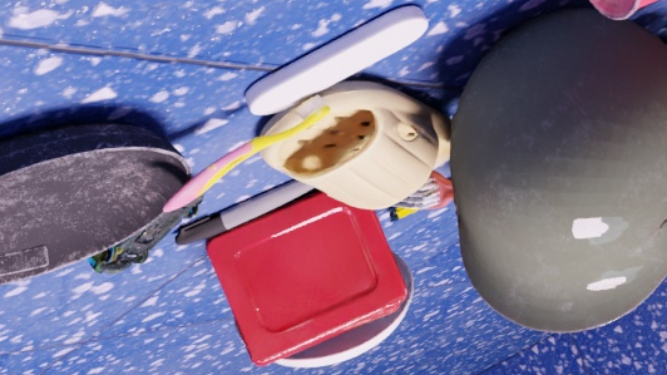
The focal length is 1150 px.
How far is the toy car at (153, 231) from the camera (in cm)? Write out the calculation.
Opposite edges: (91, 267), (201, 199)
Real span: about 10.0 cm
Span in the image = sqrt((201 - 91)^2 + (267 - 199)^2) = 129 px
Depth = focal length * real span / span in the image = 1150 * 10.0 / 129 = 89.1 cm
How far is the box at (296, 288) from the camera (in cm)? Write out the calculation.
Opposite edges: (240, 336), (404, 263)
Real span: about 16.4 cm
Span in the image = sqrt((404 - 240)^2 + (336 - 263)^2) = 180 px
Depth = focal length * real span / span in the image = 1150 * 16.4 / 180 = 104.8 cm
